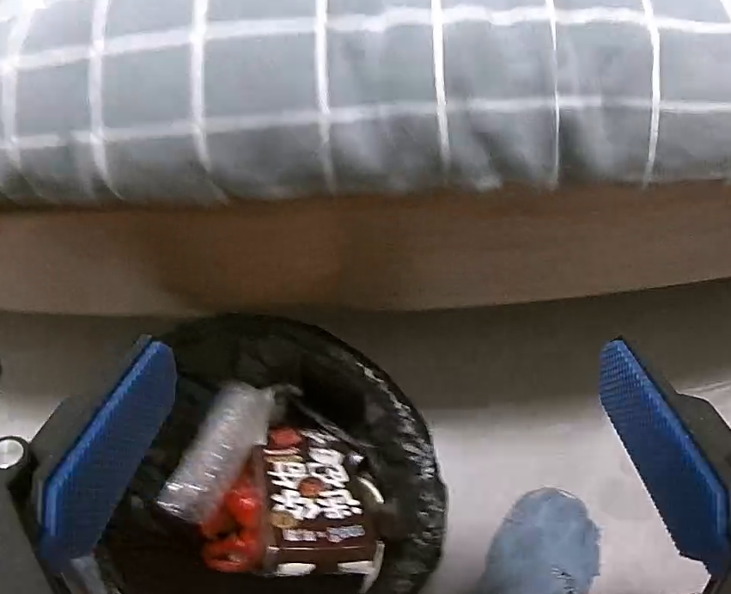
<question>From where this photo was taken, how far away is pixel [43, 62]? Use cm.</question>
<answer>18.8 centimetres</answer>
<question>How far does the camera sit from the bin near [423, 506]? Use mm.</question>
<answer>350 millimetres</answer>
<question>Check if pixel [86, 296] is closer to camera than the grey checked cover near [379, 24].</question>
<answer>no</answer>
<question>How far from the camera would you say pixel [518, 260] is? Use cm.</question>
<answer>33.2 centimetres</answer>
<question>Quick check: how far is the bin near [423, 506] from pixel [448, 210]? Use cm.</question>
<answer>20.9 centimetres</answer>
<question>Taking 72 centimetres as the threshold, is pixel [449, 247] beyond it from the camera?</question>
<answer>no</answer>
